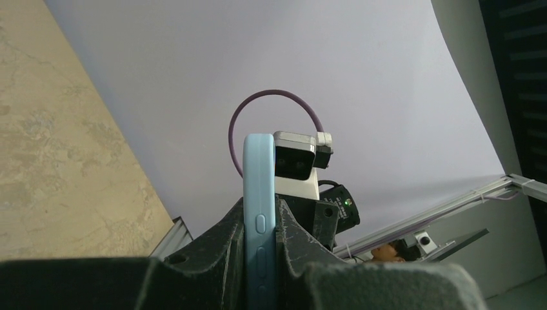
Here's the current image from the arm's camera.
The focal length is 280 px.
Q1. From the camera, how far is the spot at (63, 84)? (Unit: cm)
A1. Roughly 60.6 cm.

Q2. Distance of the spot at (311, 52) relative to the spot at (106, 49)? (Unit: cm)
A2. Roughly 54.1 cm.

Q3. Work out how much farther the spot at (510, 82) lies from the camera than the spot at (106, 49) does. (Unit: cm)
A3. Roughly 138.8 cm.

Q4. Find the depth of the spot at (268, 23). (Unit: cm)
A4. Roughly 72.2 cm.

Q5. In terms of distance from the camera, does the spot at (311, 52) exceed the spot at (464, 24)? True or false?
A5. False.

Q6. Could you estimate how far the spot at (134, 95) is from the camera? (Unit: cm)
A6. Roughly 75.0 cm.

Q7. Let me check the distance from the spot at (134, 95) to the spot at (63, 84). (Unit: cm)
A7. Roughly 16.6 cm.

